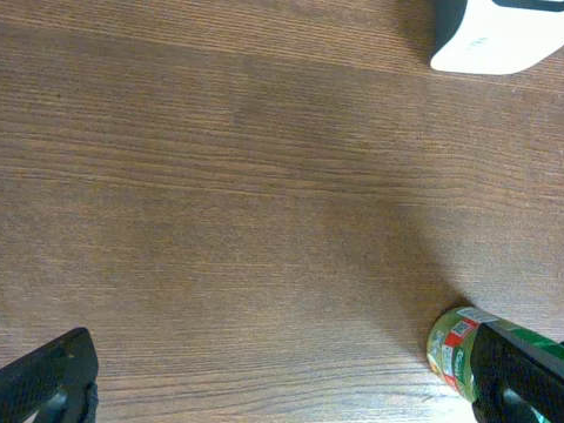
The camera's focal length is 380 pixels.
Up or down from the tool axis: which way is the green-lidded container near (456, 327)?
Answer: Go down.
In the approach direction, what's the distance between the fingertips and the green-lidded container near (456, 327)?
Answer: It's 153 mm.
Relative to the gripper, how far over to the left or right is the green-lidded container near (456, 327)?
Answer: 131 mm to the right, more or less.
